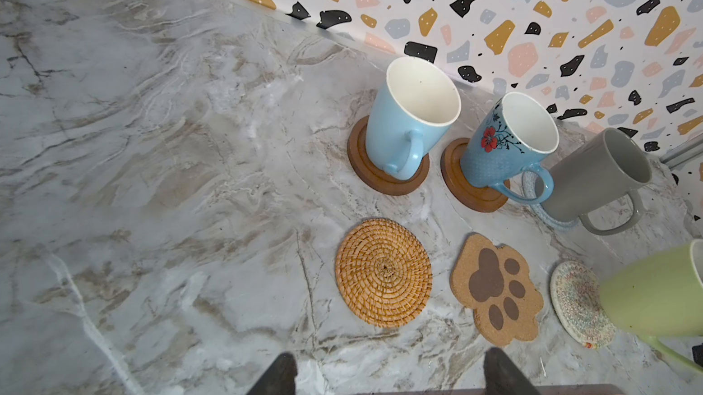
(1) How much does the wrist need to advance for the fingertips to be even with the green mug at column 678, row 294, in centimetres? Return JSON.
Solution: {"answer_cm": 15.7}
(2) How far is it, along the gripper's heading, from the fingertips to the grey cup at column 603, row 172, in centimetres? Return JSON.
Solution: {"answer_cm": 28.2}
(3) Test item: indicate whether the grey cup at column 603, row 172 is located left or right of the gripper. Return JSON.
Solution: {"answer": "right"}
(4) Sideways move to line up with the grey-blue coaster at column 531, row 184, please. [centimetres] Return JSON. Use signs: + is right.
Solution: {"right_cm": 21.8}
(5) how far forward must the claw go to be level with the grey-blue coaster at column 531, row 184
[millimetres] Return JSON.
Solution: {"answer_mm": 359}
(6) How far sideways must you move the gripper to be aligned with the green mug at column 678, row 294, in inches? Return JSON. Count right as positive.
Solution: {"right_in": 11.0}
